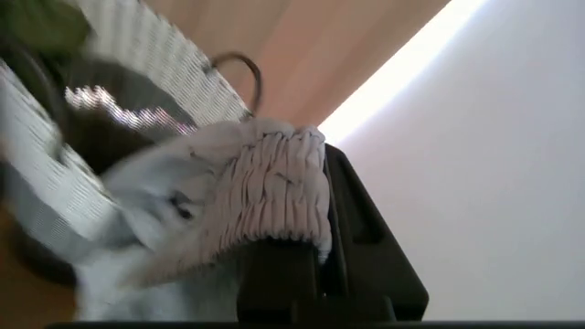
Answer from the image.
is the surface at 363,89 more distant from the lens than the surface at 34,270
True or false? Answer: true
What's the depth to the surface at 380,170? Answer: ~80.7 cm
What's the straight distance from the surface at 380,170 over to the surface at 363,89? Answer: ~25.2 cm
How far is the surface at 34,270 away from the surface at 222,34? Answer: ~69.0 cm
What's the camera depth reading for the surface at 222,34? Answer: ~81.9 cm
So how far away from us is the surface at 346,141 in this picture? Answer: ~90.7 cm
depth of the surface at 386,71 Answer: ~82.4 cm
